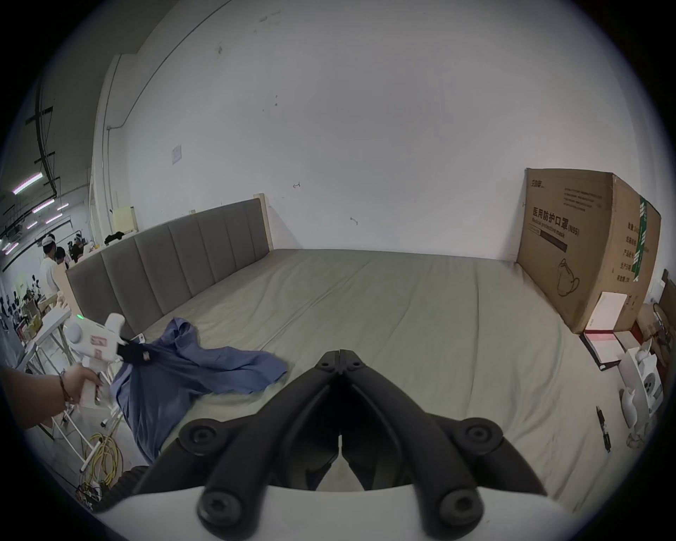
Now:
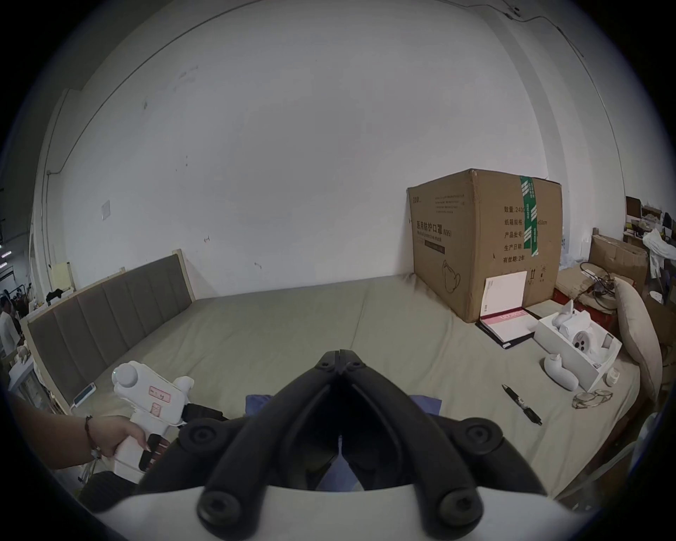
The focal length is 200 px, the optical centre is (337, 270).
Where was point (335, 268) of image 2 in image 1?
[439, 239]
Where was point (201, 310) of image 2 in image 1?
[282, 261]
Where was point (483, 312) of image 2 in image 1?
[588, 325]
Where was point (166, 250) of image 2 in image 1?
[246, 195]
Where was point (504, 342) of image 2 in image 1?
[601, 363]
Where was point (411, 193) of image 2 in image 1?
[531, 175]
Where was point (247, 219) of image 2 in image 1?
[348, 168]
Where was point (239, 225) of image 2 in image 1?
[337, 174]
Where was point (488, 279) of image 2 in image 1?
[603, 293]
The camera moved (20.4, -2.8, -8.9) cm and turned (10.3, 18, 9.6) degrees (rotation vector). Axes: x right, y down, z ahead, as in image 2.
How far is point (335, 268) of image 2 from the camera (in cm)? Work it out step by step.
In image 1: (439, 239)
Lens distortion: too large to triangulate
Depth ~ 115.5 cm
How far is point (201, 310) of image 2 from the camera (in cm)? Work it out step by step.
In image 1: (282, 261)
Lens distortion: too large to triangulate
Depth ~ 98.5 cm
